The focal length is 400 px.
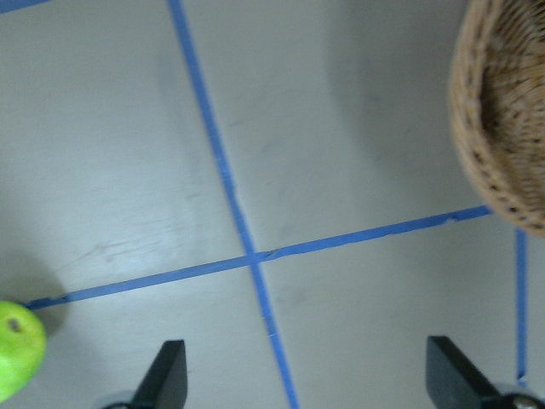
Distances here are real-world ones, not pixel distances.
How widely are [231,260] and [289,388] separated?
0.16 metres

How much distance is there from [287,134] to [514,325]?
0.29 m

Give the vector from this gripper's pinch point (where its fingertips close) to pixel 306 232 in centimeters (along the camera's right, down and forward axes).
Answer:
(1.6, -3.5, 17.9)

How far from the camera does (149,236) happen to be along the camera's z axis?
338 millimetres

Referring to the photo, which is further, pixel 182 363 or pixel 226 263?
pixel 226 263

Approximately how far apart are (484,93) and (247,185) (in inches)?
7.59

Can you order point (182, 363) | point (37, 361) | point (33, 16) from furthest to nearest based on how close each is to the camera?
point (37, 361) > point (33, 16) > point (182, 363)

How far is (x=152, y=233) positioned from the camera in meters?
0.34

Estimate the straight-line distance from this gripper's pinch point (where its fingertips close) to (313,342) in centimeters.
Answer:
23.6

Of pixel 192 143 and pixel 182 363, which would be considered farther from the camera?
pixel 192 143

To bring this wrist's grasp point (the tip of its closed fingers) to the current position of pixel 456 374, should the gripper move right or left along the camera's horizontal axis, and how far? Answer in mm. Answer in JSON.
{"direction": "right", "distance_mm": 44}

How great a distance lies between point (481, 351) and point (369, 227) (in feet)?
0.60

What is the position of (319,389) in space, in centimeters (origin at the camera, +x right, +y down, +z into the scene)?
(4.7, 18.8, 40.4)

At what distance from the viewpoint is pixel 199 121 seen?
304mm

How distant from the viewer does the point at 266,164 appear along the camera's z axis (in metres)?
0.32

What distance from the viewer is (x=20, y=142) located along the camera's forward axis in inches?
12.10

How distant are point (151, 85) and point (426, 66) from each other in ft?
0.67

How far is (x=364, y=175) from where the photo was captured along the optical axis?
0.32 m

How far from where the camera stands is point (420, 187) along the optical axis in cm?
32.7

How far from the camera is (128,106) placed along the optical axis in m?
0.30

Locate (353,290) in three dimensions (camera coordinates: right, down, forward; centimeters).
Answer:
(7.3, 7.8, 36.2)

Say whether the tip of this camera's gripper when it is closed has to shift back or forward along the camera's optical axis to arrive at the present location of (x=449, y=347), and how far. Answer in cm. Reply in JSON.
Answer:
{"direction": "back", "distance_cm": 2.7}

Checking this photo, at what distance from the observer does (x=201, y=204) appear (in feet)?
1.08

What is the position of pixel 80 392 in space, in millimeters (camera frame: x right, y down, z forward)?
(-195, 189, 398)

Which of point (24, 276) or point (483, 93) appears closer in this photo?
point (483, 93)

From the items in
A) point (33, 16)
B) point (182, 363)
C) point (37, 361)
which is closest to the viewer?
point (182, 363)

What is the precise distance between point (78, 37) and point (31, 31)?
0.03 meters
